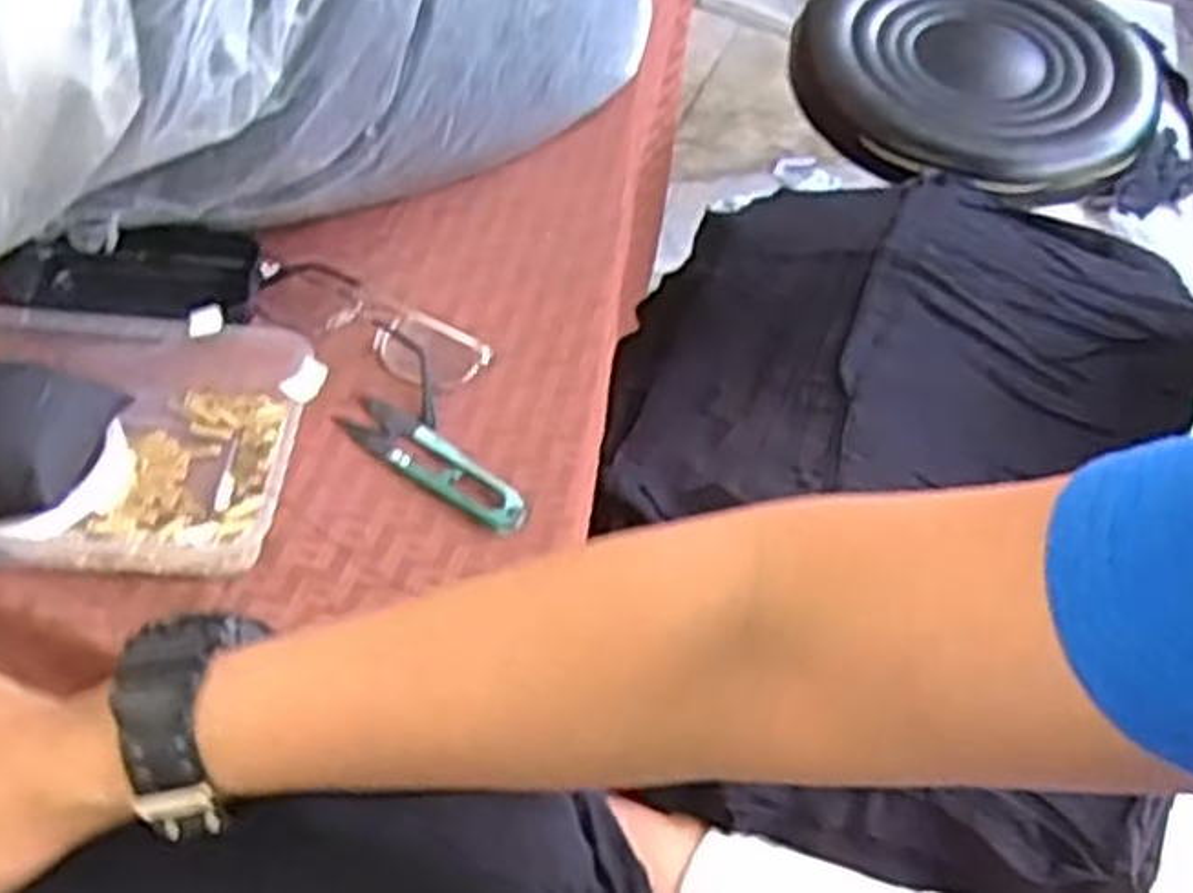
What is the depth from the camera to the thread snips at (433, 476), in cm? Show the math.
Opposite edges: (358, 400), (527, 518)
True size across the view ≈ 9.3 cm
Size in pixels = √((527 - 358)² + (518 - 400)²) = 206 px
Focal length ≈ 1220 px
Distance from the camera = focal length · true size / size in pixels = 1220 · 9.3 / 206 = 55.1 cm
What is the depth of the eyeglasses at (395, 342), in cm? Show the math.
Opposite edges: (262, 256), (461, 386)
True size across the view ≈ 11.4 cm
Size in pixels = √((461 - 262)² + (386 - 256)²) = 238 px
Distance from the camera = focal length · true size / size in pixels = 1220 · 11.4 / 238 = 58.4 cm
